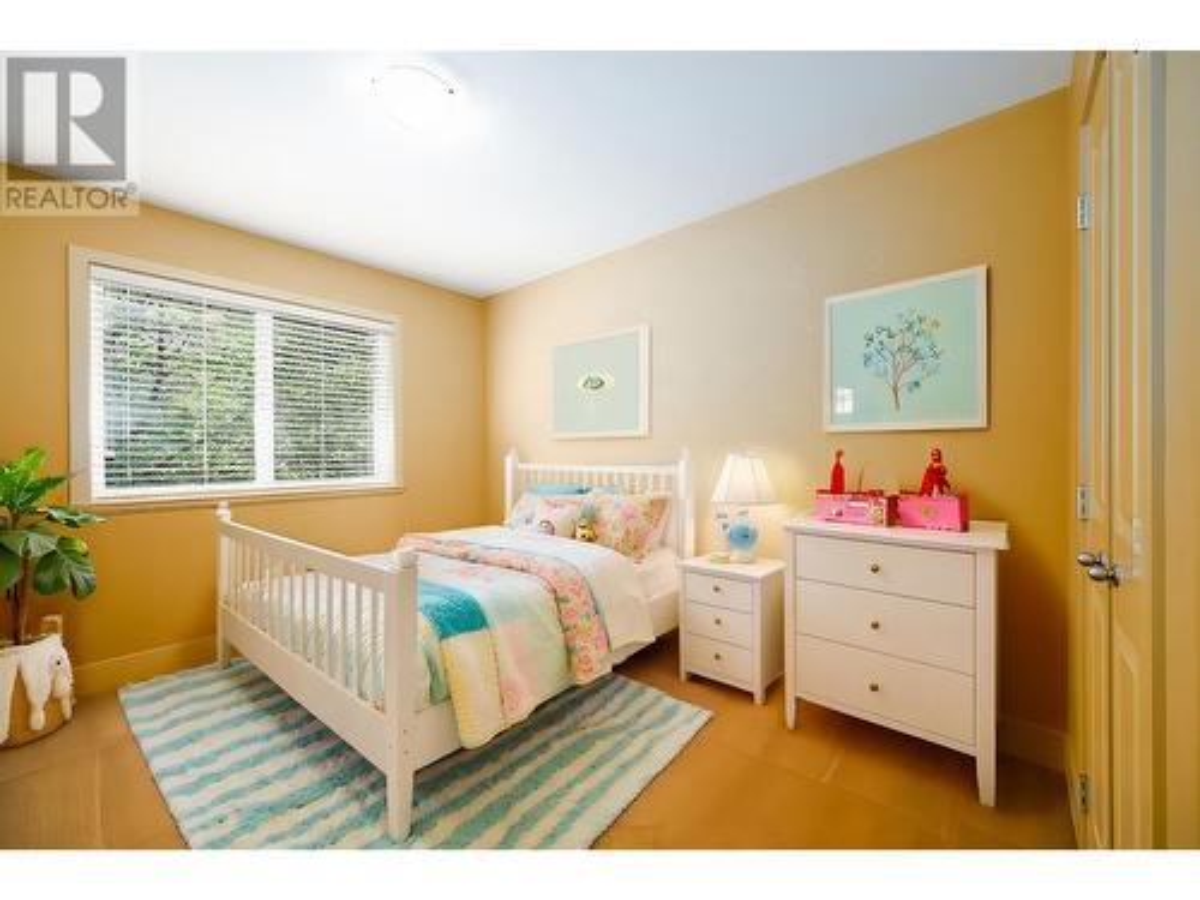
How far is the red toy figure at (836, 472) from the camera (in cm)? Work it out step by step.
Opposite edges: (837, 449), (837, 494)
Real size ~ 19.4 cm
Size in pixels = 494 - 449 = 45 px
Focal length ~ 500 px
Depth = focal length * real size / size in pixels = 500 * 19.4 / 45 = 215.6 cm
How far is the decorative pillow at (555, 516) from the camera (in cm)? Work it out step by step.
Opposite edges: (530, 517), (578, 517)
Real size ~ 28.1 cm
Size in pixels = 578 - 530 = 48 px
Depth = focal length * real size / size in pixels = 500 * 28.1 / 48 = 292.7 cm
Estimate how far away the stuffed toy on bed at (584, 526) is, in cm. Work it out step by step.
Opposite edges: (586, 505), (586, 542)
Real size ~ 20.7 cm
Size in pixels = 542 - 505 = 37 px
Depth = focal length * real size / size in pixels = 500 * 20.7 / 37 = 279.7 cm
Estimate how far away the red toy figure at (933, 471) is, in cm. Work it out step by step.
Opposite edges: (939, 447), (933, 496)
Real size ~ 19.0 cm
Size in pixels = sqrt((939 - 933)**2 + (496 - 447)**2) = 49 px
Depth = focal length * real size / size in pixels = 500 * 19.0 / 49 = 193.9 cm
